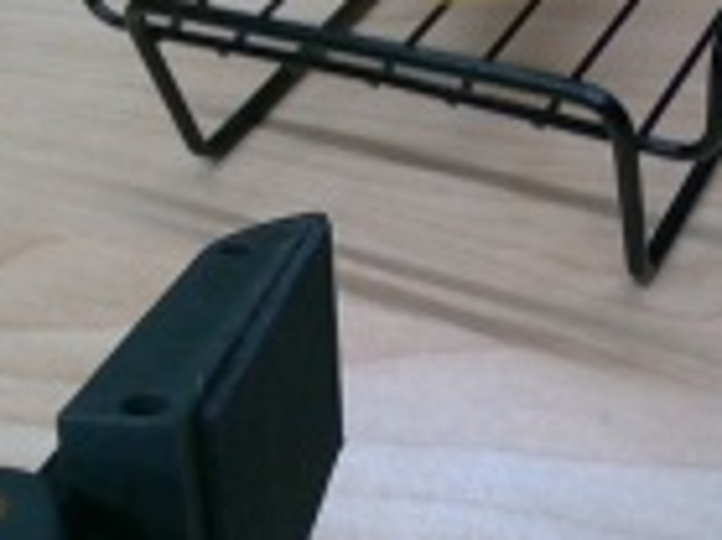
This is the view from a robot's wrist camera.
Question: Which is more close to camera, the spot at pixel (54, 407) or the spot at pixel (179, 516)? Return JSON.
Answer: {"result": "spot at pixel (179, 516)"}

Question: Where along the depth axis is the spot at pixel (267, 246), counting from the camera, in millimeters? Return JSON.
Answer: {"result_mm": 99}

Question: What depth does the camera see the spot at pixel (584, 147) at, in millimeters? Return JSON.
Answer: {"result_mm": 236}

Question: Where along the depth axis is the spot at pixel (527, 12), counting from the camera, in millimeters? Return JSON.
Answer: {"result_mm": 276}

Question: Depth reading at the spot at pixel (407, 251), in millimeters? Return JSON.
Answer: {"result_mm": 228}

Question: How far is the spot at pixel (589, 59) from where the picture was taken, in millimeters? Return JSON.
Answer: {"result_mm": 256}

